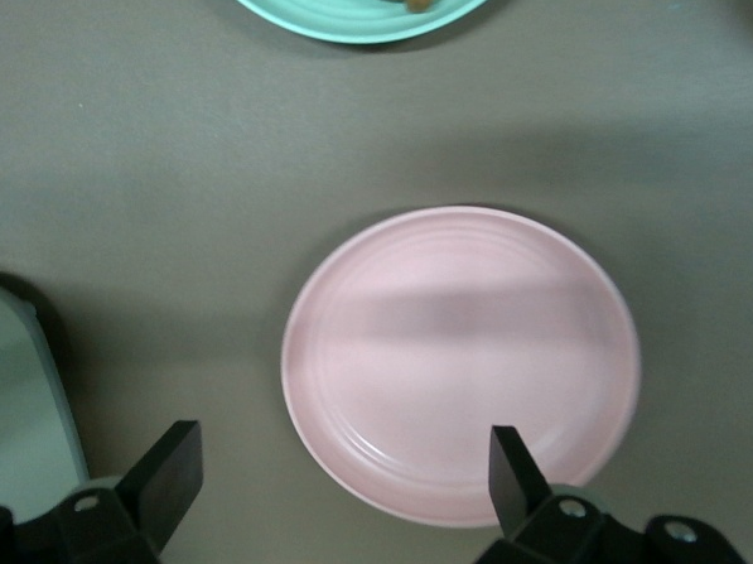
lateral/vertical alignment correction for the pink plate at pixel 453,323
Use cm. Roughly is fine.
Right by 6 cm, up by 2 cm.

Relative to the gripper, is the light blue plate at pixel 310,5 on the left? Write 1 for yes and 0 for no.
1

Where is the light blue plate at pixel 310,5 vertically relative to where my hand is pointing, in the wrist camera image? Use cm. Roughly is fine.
Up by 19 cm.

